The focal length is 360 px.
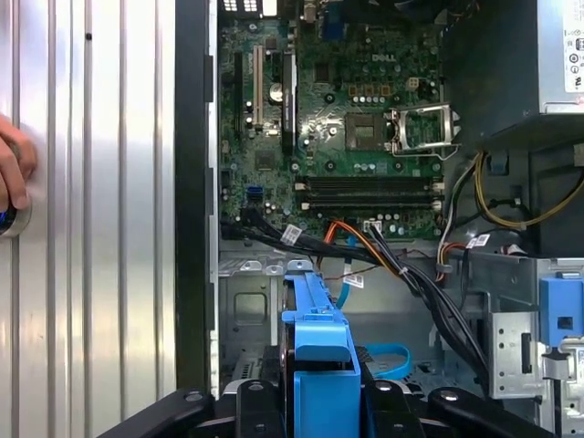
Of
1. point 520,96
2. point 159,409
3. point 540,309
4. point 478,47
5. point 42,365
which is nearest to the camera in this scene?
point 159,409

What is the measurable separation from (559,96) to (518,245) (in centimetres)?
14.7

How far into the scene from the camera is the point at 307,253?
33.9 cm

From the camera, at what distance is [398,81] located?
0.400 meters

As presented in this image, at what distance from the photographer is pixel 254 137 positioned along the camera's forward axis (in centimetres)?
39.1

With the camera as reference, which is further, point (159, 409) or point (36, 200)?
point (36, 200)

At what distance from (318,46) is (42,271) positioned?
39.7 cm

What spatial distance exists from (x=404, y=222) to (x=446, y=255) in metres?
0.055

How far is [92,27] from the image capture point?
411 millimetres

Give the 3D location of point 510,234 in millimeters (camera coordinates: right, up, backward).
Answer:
(223, -11, -363)

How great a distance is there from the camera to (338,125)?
1.304 ft

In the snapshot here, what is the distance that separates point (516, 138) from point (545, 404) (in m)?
0.221

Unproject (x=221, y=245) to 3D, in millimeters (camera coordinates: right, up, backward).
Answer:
(-75, -22, -390)

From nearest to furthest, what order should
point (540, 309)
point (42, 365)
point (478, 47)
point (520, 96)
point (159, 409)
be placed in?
point (159, 409)
point (540, 309)
point (520, 96)
point (478, 47)
point (42, 365)

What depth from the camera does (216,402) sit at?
0.110 metres

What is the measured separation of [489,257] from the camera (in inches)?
11.99

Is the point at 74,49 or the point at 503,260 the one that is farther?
the point at 74,49

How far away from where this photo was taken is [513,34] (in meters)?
0.289

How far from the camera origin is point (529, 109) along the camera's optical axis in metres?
0.270

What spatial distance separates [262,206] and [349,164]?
0.346ft

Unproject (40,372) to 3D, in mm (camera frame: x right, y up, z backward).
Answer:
(-278, -165, -397)

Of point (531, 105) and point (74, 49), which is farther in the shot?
point (74, 49)

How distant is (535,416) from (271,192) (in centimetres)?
29.6
